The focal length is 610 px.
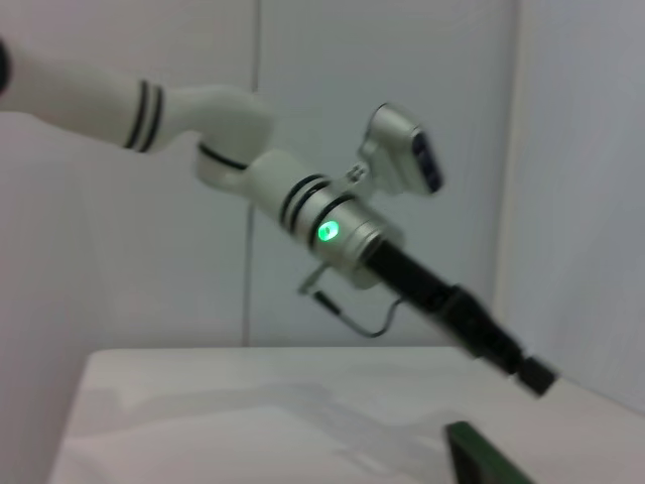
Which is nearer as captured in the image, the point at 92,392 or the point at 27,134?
the point at 92,392

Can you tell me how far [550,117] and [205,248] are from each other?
1.609 ft

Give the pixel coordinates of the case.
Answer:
[484, 459]

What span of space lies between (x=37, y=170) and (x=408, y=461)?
0.531 metres

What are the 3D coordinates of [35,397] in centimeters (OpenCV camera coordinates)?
(-36.9, 19.3, 77.5)

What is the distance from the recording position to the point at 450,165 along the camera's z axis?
0.890m

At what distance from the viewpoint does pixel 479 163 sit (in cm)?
90.3

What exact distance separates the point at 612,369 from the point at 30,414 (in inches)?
28.16

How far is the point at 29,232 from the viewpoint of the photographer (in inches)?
28.98

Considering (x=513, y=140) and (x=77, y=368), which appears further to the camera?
(x=513, y=140)

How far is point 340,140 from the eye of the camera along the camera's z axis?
82.8 cm

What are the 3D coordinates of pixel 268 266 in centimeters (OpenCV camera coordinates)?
(-8.3, 3.1, 83.4)

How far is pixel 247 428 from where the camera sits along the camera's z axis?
1.874ft

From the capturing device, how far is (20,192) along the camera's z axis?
72.5 cm

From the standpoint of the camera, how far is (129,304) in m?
0.786

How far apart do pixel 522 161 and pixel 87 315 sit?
627mm

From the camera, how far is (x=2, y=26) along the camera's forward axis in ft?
2.247

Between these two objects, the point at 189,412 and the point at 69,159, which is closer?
the point at 189,412
